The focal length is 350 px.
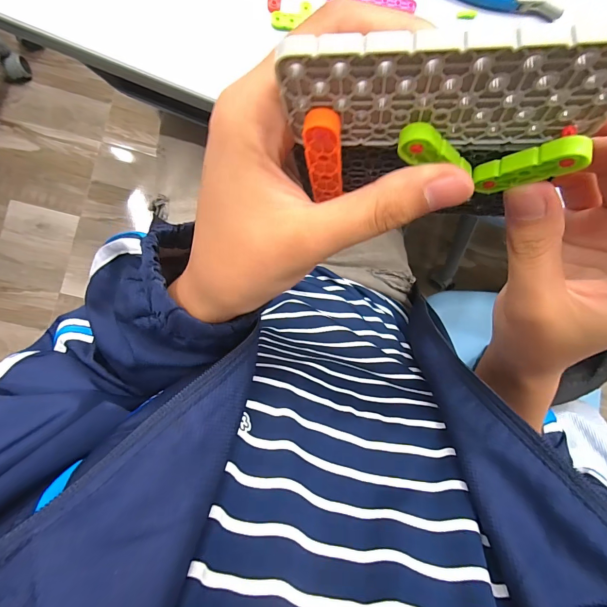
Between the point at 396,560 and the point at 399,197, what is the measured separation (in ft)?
0.500

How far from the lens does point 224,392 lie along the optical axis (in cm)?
16.6

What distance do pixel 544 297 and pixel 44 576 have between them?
0.666 feet

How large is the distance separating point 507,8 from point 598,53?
0.352 m

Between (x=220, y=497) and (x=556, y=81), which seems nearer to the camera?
(x=556, y=81)

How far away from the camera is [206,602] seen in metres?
0.129

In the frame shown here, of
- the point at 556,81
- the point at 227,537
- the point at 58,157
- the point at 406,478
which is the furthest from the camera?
the point at 58,157

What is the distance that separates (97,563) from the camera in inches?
4.60

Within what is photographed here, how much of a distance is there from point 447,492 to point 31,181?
1053 mm

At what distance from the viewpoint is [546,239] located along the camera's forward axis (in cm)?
13.1

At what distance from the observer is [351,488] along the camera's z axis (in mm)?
178

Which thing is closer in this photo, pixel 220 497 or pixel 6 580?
pixel 6 580

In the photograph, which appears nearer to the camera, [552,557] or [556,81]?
[556,81]

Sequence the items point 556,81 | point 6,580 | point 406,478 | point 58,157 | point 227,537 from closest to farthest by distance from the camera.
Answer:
point 556,81 → point 6,580 → point 227,537 → point 406,478 → point 58,157

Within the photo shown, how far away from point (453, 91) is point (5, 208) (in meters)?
1.106

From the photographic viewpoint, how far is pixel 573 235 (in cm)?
16.3

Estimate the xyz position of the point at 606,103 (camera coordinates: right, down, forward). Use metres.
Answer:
(0.090, -0.059, 0.097)

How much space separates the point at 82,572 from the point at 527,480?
18.0 centimetres

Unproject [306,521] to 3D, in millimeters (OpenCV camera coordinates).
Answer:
(2, 99, 160)

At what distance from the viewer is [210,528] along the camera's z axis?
5.62 inches

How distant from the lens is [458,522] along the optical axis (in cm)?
16.6

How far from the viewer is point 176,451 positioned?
0.141m

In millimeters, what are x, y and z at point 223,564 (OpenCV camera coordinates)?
(-30, 99, 137)
